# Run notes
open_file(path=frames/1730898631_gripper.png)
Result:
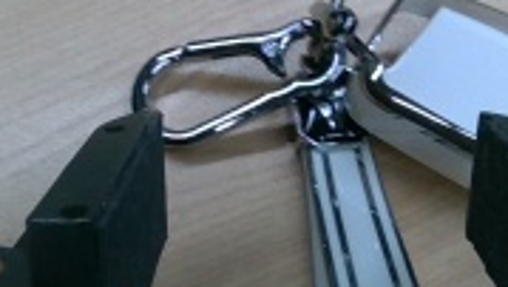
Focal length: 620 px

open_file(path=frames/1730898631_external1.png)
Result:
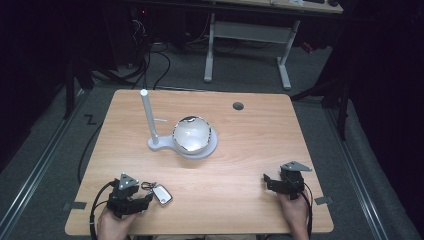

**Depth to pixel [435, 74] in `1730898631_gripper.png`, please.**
Close to 0.187 m.

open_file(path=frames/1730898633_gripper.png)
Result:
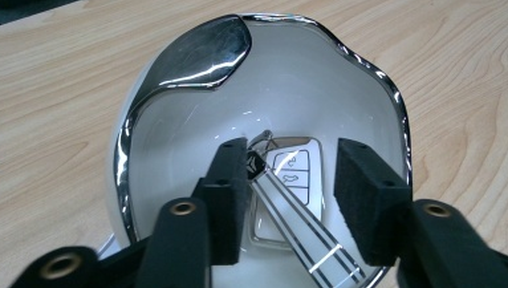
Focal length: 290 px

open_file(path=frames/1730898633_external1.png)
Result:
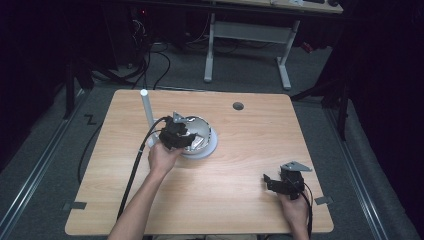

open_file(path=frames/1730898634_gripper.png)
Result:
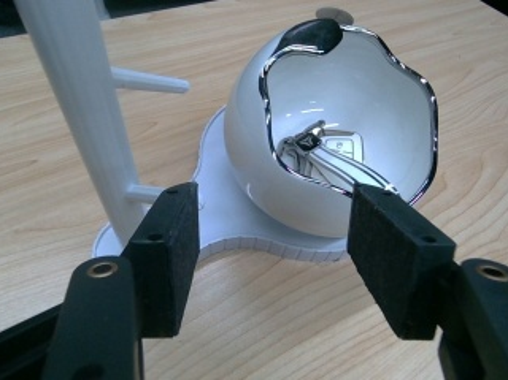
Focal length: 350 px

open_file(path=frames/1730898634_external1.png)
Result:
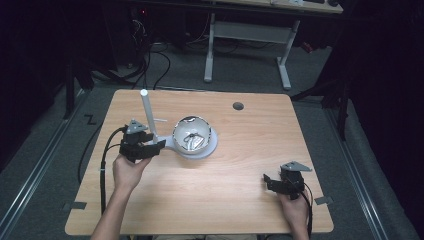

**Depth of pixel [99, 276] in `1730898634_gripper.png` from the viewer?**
0.064 m or so.

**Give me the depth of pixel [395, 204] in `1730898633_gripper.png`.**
Depth: 0.073 m.

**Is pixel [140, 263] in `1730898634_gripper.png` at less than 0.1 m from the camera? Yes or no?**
yes

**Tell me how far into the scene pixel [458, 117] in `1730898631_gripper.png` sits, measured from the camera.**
About 0.182 m from the camera.

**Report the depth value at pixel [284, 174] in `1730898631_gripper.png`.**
That's 0.199 m.

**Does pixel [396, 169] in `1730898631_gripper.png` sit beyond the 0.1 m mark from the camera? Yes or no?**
yes

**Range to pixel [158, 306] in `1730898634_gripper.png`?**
Estimated at 0.075 m.

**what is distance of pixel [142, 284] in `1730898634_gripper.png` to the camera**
About 0.073 m from the camera.

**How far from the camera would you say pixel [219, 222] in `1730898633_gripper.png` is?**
Roughly 0.077 m.

